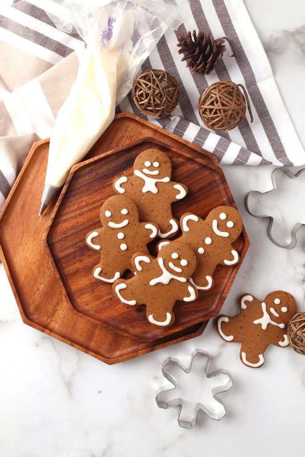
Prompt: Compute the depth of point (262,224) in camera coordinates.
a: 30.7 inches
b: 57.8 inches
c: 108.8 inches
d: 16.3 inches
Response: a

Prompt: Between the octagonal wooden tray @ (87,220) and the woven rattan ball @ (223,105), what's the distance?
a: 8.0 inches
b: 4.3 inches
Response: a

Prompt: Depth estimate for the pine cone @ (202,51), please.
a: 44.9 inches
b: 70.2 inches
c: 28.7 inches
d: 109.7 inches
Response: c

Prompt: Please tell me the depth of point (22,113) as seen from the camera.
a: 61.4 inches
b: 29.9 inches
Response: b

